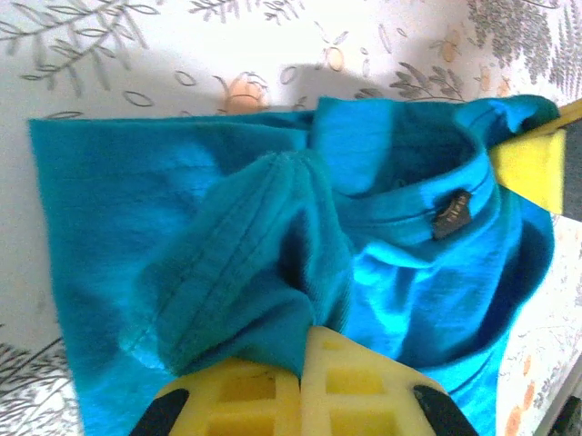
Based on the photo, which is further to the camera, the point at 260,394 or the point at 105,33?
the point at 105,33

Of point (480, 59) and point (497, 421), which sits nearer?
point (480, 59)

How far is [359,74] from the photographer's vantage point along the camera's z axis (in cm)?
15.1

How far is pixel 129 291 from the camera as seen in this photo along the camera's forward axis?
95mm

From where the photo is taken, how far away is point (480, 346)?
0.519 ft

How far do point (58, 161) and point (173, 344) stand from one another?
0.05 m

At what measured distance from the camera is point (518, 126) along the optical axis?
155 mm

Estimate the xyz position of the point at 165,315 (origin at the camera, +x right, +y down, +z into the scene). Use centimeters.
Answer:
(-2.6, 1.9, 7.0)

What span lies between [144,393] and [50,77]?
0.285 ft

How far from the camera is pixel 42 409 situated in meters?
0.09

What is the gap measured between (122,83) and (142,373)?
8.0 centimetres

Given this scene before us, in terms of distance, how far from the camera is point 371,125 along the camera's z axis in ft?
0.45

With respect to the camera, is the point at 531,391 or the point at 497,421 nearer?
the point at 497,421

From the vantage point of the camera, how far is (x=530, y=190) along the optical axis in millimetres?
148

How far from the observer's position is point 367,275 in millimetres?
128

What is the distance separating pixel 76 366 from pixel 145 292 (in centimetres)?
4.1

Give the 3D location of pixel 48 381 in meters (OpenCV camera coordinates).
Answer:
(-0.063, 0.042, 0.090)
